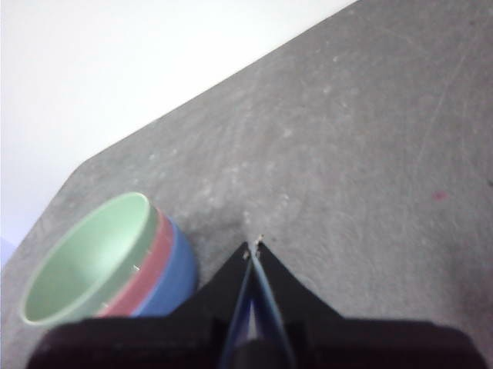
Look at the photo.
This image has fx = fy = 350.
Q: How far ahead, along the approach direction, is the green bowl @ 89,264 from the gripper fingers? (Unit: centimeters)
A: about 21.5 cm
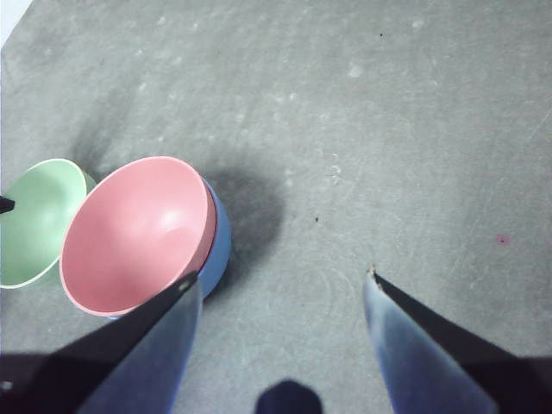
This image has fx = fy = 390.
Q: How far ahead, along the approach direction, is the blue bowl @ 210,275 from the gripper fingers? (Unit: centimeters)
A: about 15.9 cm
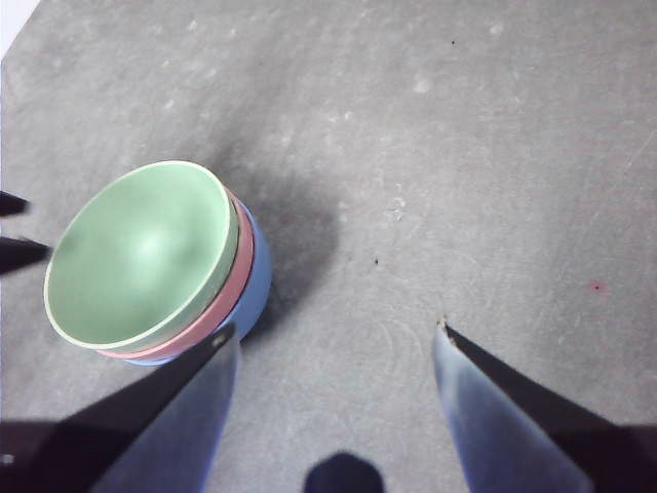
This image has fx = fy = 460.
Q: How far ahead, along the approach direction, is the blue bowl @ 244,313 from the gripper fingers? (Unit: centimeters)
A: about 17.0 cm
